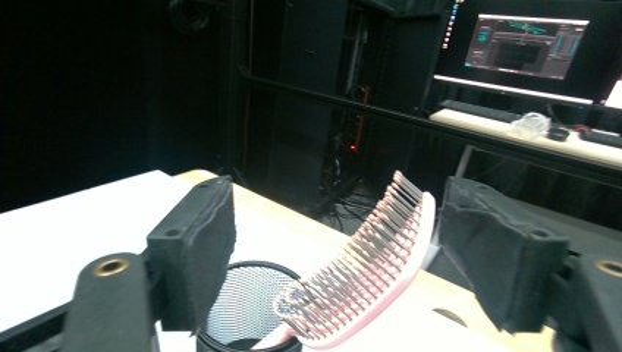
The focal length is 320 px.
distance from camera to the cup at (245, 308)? 27.1 cm.
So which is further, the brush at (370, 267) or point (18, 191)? Point (18, 191).
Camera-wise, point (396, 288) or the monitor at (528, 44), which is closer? Point (396, 288).
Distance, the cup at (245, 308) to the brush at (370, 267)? 14.6 cm.
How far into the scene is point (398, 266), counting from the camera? 16.1 cm.
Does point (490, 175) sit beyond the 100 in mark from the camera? No.
